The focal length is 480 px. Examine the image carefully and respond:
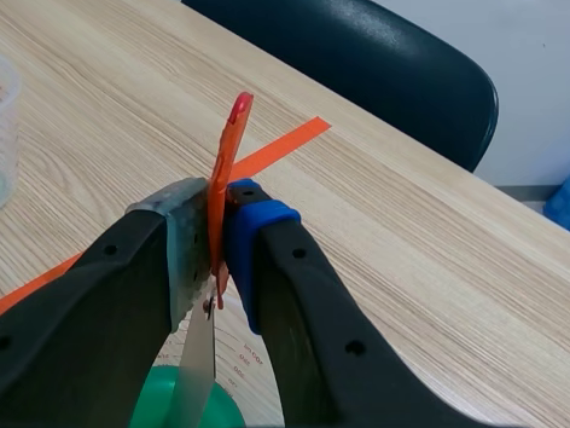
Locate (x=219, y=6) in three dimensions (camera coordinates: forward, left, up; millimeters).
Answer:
(602, 86, 272)

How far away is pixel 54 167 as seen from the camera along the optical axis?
0.345 m

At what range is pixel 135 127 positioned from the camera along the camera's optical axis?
40.2 centimetres

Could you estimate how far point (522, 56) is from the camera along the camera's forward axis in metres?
1.232

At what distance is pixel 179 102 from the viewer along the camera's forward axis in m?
0.446

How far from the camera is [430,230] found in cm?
40.9

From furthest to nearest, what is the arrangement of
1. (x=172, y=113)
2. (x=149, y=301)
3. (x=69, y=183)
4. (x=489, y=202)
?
(x=489, y=202) → (x=172, y=113) → (x=69, y=183) → (x=149, y=301)

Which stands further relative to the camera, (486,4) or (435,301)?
(486,4)

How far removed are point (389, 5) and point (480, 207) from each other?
0.724 m

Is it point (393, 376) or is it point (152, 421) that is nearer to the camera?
point (393, 376)

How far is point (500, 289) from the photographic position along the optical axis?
0.381 meters

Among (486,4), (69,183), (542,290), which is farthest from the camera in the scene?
(486,4)

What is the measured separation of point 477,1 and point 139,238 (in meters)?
1.190

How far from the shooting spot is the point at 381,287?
34.9 centimetres

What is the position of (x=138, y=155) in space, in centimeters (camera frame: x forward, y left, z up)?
(37.9, 12.0, 4.8)

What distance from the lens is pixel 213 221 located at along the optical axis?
4.63 inches

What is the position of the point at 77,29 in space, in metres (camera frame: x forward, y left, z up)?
(0.492, 0.226, 0.201)

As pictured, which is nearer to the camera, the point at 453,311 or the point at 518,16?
the point at 453,311

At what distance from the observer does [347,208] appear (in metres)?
0.401

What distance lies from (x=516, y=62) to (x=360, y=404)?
4.570ft

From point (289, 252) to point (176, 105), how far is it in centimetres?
38.1

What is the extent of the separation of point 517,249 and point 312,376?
406mm

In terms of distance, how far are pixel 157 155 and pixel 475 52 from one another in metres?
1.051
